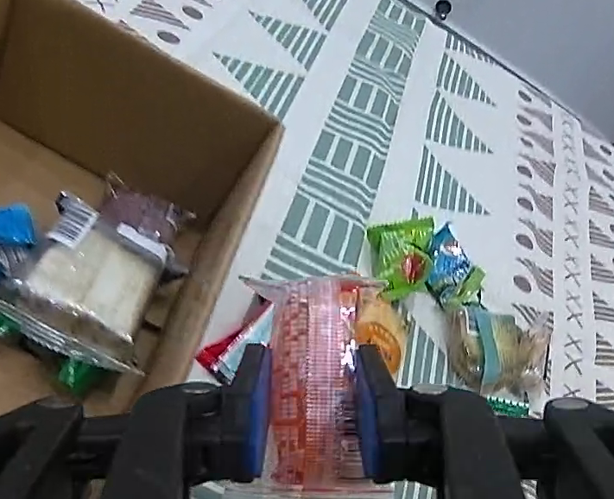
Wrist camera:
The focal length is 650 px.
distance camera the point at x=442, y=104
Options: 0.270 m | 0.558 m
0.558 m
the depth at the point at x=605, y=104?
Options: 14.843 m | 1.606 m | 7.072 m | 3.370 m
1.606 m
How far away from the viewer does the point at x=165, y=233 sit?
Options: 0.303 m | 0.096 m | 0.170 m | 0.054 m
0.303 m
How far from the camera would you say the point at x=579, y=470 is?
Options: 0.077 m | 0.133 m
0.077 m
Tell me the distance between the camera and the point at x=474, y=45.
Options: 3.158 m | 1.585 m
1.585 m
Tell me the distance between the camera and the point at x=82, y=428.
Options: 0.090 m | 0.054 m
0.090 m
